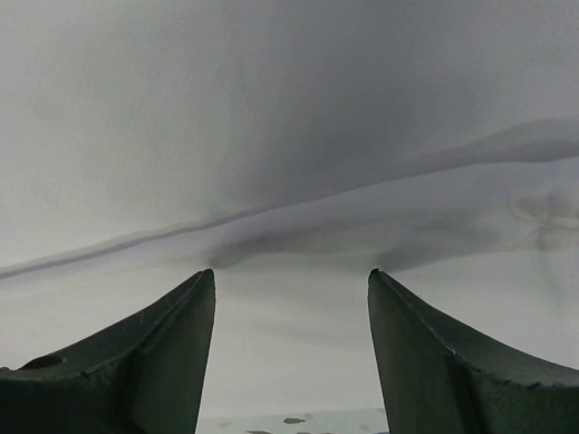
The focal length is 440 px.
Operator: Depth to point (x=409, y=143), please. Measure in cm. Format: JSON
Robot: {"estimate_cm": 12.0}
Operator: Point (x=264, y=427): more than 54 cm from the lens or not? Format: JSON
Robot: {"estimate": false}
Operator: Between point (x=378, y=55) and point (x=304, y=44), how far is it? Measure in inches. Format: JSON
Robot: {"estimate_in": 0.7}
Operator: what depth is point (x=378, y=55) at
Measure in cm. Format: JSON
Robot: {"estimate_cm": 10.5}
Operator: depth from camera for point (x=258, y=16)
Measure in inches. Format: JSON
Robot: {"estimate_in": 4.0}
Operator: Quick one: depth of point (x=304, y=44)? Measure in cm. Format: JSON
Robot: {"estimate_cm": 10.6}
